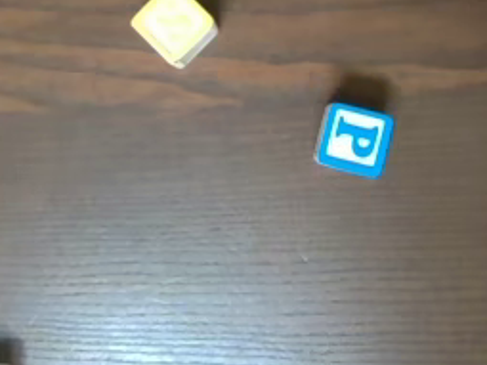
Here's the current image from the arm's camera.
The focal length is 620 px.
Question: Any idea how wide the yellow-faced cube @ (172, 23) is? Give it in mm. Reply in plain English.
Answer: Probably around 35mm.

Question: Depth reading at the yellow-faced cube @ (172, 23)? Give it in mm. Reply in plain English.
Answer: It's about 301mm away.

